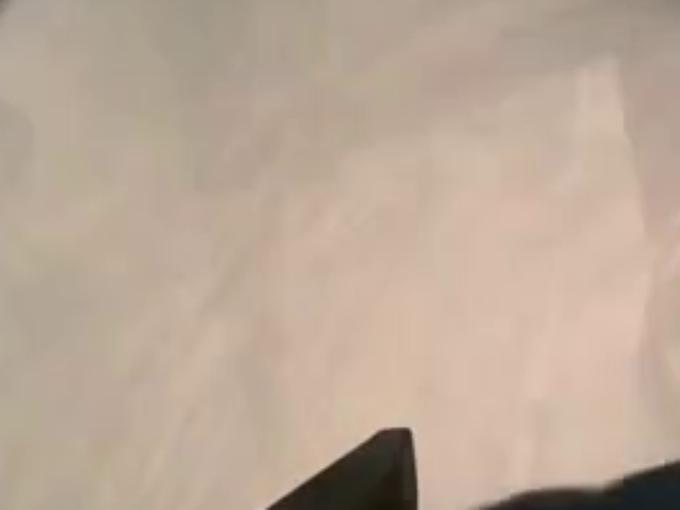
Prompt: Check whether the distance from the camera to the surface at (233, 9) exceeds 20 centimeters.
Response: yes

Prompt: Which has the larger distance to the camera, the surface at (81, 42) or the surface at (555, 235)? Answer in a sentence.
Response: Looking at the surface at (81, 42) and the surface at (555, 235), the one further back is the surface at (81, 42).

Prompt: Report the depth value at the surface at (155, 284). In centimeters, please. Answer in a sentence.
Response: The surface at (155, 284) appears at a camera distance of 24.1 centimeters.

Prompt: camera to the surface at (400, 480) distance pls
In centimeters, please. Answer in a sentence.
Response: As far as I can tell, the surface at (400, 480) is 9.0 centimeters from the camera.

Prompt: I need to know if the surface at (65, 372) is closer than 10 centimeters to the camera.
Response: no

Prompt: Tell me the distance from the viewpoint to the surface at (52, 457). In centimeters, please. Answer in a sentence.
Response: The scene depth at the surface at (52, 457) is 21.5 centimeters.

